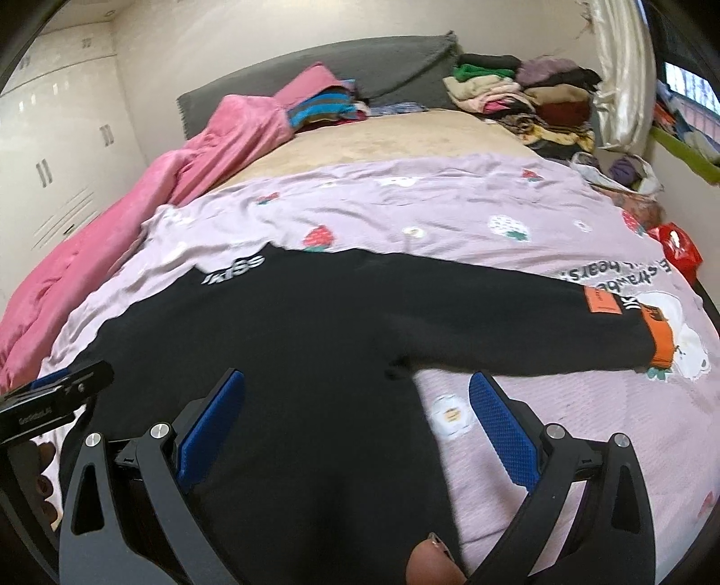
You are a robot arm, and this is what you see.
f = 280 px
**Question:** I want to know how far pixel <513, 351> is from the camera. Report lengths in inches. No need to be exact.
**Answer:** 8 inches

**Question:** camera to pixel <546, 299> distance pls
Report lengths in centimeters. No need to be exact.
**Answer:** 24 centimeters

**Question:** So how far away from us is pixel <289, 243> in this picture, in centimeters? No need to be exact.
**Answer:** 40 centimeters

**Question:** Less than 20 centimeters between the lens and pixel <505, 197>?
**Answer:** no

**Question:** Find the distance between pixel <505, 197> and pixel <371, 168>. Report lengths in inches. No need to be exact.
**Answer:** 12 inches

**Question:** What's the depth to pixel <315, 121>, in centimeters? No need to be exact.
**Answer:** 136 centimeters

